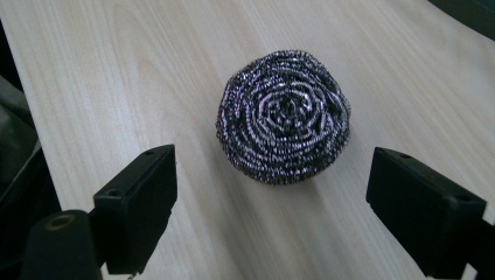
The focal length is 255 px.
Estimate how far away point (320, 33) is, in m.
0.154
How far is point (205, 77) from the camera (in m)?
0.148
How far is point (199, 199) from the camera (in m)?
0.135
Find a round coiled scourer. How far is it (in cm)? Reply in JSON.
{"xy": [283, 117], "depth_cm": 10.8}
